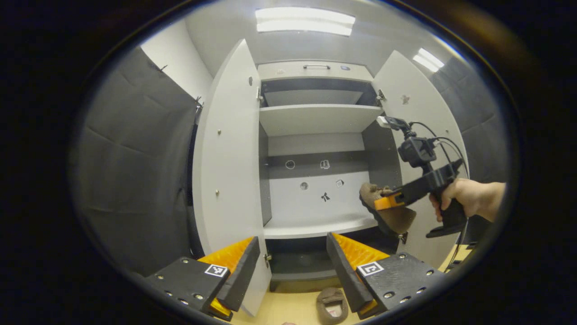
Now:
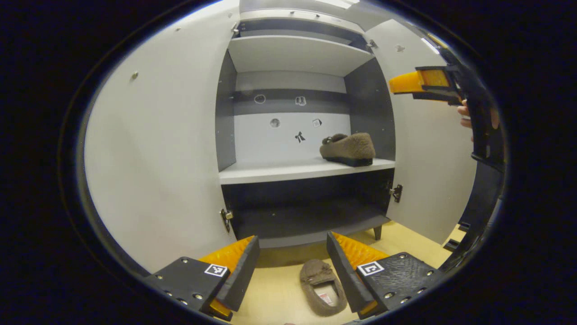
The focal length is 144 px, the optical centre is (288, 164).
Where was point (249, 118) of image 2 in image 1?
[282, 181]
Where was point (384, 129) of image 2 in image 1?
[394, 185]
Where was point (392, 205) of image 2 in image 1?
[401, 246]
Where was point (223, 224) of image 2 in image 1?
[265, 264]
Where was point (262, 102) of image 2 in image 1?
[292, 168]
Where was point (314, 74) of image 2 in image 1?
[334, 136]
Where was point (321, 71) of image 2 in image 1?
[340, 132]
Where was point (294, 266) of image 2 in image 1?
[313, 292]
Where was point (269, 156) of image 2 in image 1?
[300, 212]
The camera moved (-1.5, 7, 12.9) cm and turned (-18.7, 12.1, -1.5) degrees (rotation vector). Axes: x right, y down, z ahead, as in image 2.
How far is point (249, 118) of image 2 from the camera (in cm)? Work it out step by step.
In image 1: (282, 181)
Lens distortion: too large to triangulate
Depth by eye ≈ 52.0 cm
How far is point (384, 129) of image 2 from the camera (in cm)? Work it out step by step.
In image 1: (394, 185)
Lens distortion: too large to triangulate
Depth by eye ≈ 38.0 cm
